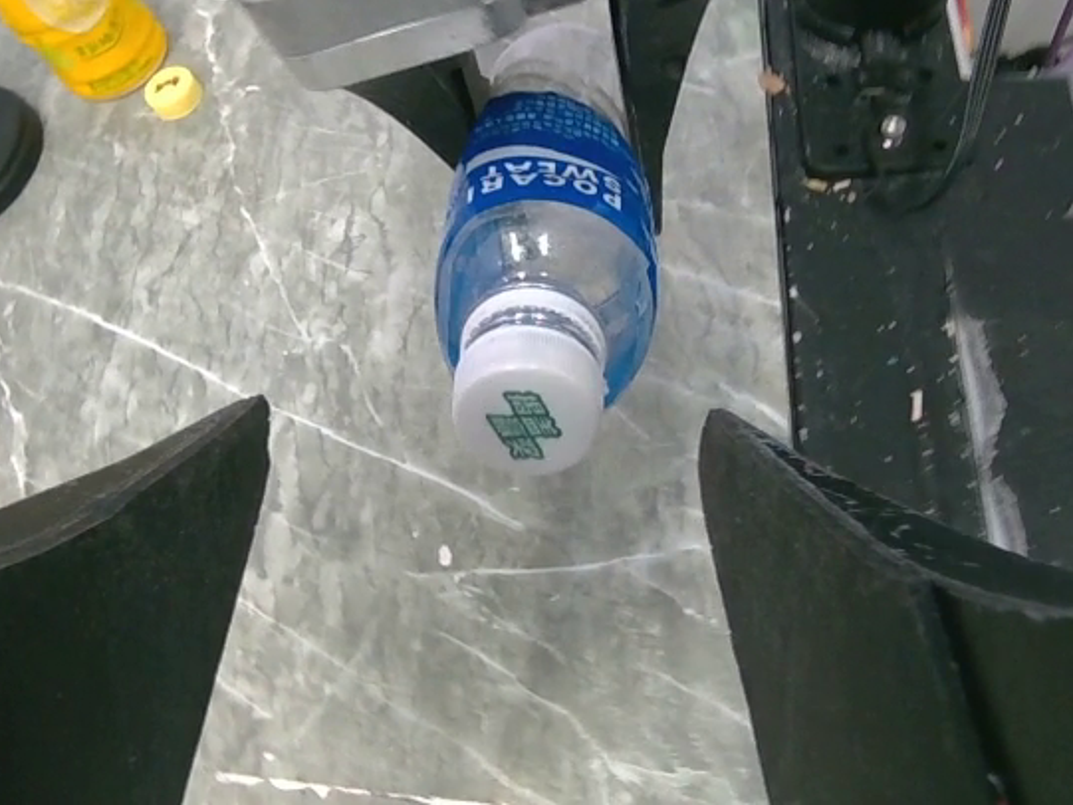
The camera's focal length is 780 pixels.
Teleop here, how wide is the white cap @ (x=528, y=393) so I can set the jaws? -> about 28 mm
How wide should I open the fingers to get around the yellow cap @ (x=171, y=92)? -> about 28 mm
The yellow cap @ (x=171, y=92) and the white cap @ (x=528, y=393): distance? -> about 385 mm
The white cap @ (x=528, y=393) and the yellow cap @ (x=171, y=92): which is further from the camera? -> the yellow cap
